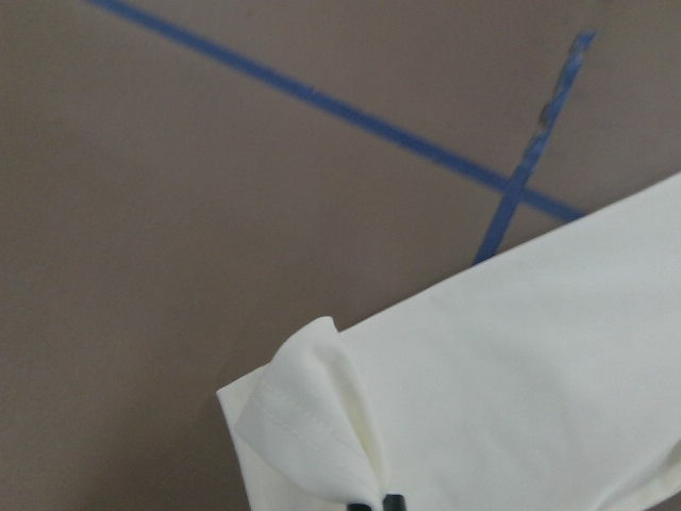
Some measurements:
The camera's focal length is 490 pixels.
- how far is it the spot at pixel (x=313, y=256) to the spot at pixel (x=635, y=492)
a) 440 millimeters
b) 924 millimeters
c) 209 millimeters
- c)
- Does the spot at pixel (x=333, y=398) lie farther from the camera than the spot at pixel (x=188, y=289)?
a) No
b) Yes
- a)
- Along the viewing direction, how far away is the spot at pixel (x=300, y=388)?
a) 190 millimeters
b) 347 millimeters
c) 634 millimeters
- a)
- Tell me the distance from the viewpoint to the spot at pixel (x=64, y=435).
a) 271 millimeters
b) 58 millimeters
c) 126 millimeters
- a)
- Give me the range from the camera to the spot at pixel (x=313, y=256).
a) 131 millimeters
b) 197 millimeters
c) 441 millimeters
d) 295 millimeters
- d)
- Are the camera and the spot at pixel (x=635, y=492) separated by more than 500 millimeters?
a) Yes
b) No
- b)
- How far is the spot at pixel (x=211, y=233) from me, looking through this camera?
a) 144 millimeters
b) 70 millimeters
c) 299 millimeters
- c)
